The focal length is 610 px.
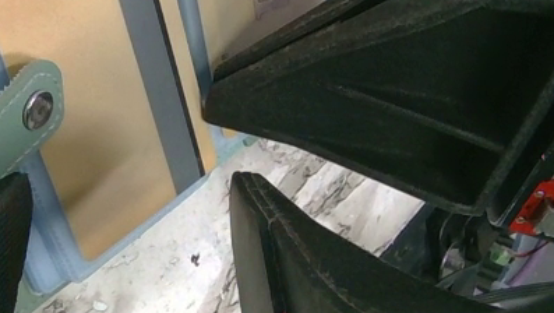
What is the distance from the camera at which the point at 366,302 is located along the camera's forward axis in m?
0.075

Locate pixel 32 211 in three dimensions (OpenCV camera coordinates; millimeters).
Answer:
(-61, 14, 146)

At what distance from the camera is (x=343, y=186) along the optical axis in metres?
0.289

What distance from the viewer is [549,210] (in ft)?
0.533

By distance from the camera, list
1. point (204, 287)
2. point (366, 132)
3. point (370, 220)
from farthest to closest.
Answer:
1. point (370, 220)
2. point (204, 287)
3. point (366, 132)

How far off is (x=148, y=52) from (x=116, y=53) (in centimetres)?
1.1

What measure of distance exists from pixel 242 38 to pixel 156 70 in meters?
0.037

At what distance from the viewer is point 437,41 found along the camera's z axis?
0.510 feet

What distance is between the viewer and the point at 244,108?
0.577 ft

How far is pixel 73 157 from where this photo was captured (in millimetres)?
151

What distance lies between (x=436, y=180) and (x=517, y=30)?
46 mm

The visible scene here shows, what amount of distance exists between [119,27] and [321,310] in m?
0.103

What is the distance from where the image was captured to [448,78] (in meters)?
0.163

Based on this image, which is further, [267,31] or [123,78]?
[267,31]

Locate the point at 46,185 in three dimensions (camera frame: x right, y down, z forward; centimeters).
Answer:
(-5.8, 0.8, 14.6)

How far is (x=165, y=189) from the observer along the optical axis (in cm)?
18.2

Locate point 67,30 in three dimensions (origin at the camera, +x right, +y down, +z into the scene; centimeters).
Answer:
(-5.1, -3.1, 14.1)

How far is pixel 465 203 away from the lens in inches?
6.85

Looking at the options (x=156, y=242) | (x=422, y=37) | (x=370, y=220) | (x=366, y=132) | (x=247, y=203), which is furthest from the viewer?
(x=370, y=220)

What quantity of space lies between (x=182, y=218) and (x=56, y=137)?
0.070 metres

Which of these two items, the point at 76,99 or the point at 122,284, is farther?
the point at 122,284

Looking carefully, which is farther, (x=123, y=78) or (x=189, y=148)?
(x=189, y=148)

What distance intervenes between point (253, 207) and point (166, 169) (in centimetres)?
6.6
